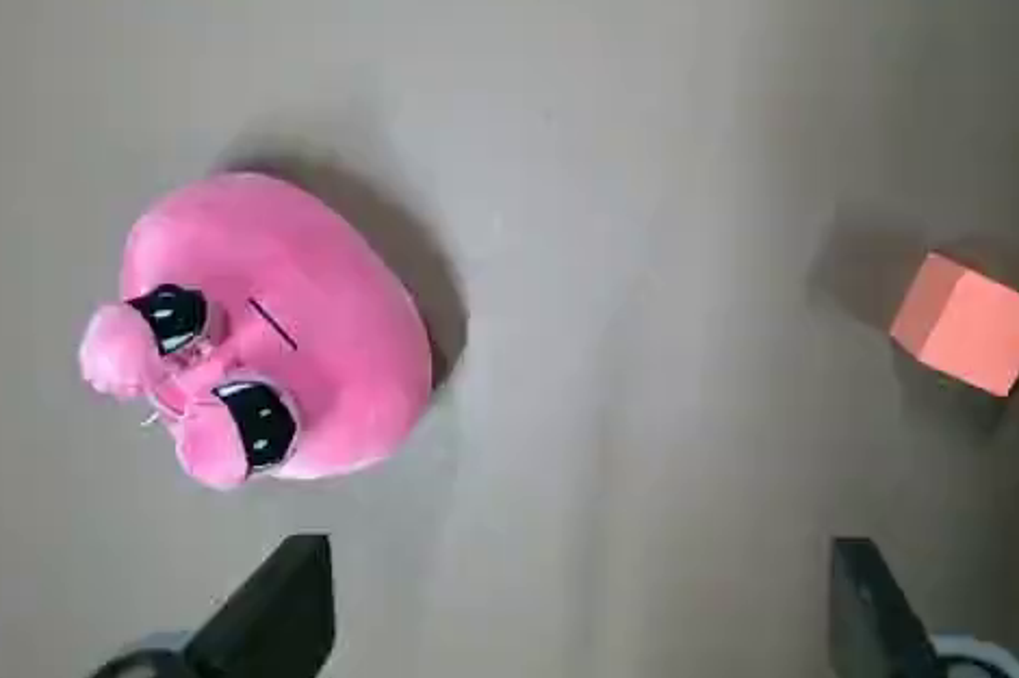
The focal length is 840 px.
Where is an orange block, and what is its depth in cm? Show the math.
Pixel: (961, 321)
Opposite edges: (945, 374), (990, 280)
Size in the image = √((990 - 945)² + (374 - 280)²) = 104 px
Physical size ≈ 6.1 cm
Distance = focal length · physical size / size in the image = 840 · 6.1 / 104 = 49.3 cm
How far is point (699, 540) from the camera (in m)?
0.60
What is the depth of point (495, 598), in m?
0.61
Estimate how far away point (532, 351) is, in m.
0.57
